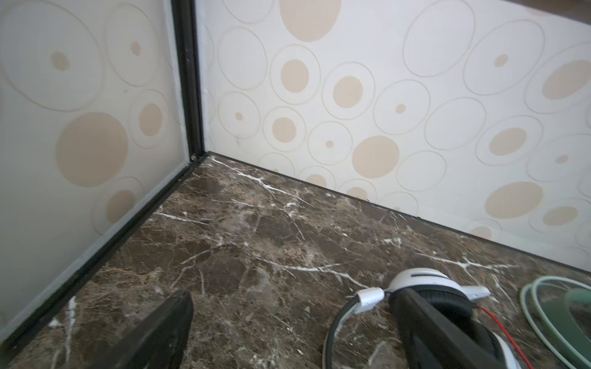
### Measured from the camera, is the surface at (243,91) farther than the surface at (178,284)? Answer yes or no.
Yes

### Tell which is farther away: the surface at (467,257) or the surface at (274,295).
The surface at (467,257)

### Find out if the surface at (105,272) is farther than 20 inches from the camera
Answer yes or no.
No

### Compute the depth of the surface at (424,250) in camera coordinates.
About 17 inches

### The surface at (274,295) to the surface at (105,272), how far?
About 9 inches

### How far apart, point to point, are the surface at (424,250) and the surface at (243,91)?
About 20 inches

